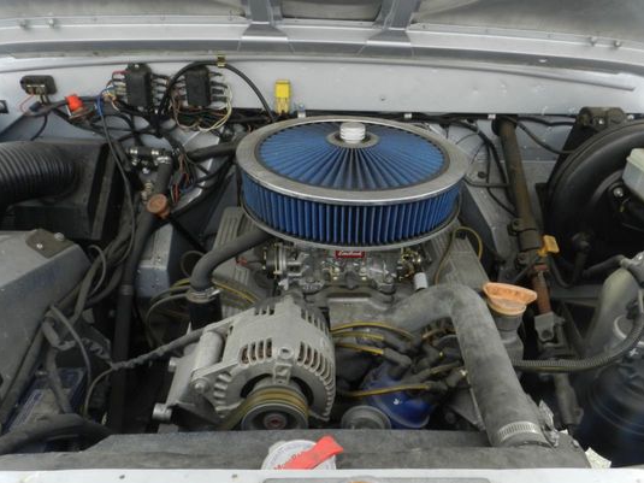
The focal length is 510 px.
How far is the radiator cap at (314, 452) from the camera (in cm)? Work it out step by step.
Edge pixels: (280, 469), (333, 438)
Physical size ≈ 5.1 cm
Apparent size = sqrt((333 - 280)^2 + (469 - 438)^2) = 61 px
Depth = focal length * physical size / apparent size = 510 * 5.1 / 61 = 42.6 cm
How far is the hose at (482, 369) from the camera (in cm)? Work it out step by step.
Edge pixels: (417, 291), (547, 443)
Physical size ≈ 22.9 cm
Apparent size = sqrt((547 - 417)^2 + (443 - 291)^2) = 200 px
Depth = focal length * physical size / apparent size = 510 * 22.9 / 200 = 58.4 cm
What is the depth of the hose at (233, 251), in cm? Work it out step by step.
Edge pixels: (189, 285), (259, 228)
Physical size ≈ 13.8 cm
Apparent size = sqrt((259 - 189)^2 + (285 - 228)^2) = 90 px
Depth = focal length * physical size / apparent size = 510 * 13.8 / 90 = 78.2 cm
